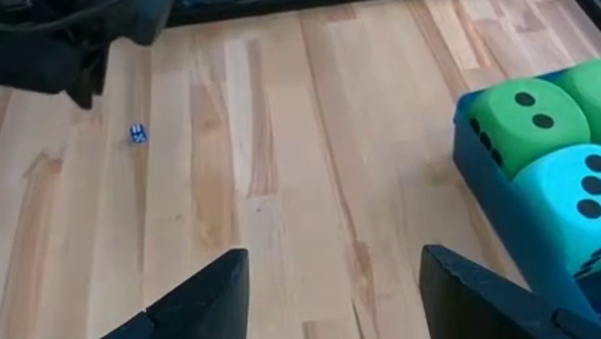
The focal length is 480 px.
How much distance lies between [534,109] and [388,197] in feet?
0.476

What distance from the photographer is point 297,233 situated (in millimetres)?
438

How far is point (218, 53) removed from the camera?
1.961ft

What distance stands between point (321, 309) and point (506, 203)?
0.571 feet

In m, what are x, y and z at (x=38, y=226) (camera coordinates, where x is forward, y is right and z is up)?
(0.457, -0.250, -0.054)

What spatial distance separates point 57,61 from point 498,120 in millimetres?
349

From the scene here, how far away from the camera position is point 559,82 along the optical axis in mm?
434

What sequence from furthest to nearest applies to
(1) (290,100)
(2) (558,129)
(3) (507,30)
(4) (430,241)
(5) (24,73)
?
1. (3) (507,30)
2. (1) (290,100)
3. (4) (430,241)
4. (2) (558,129)
5. (5) (24,73)

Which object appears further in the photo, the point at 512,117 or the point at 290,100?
the point at 290,100

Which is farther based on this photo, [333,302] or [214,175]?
[214,175]

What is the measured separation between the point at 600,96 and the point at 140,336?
0.448 metres

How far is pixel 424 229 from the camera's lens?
1.425 ft

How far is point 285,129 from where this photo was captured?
516mm

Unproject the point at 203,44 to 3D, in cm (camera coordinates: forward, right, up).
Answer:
(61.1, -12.1, 15.6)

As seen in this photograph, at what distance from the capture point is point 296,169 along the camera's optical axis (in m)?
0.483

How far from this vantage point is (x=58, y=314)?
0.402 m

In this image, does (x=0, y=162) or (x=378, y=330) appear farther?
(x=0, y=162)

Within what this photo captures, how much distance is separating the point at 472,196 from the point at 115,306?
13.09 inches

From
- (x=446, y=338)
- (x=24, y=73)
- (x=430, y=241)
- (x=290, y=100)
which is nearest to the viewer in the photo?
(x=446, y=338)

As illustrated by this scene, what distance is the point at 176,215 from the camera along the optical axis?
0.456m

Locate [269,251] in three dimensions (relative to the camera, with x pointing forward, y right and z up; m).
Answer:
(0.429, -0.028, -0.073)

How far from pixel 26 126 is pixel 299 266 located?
35.3 centimetres

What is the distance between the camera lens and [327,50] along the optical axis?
1.935 ft
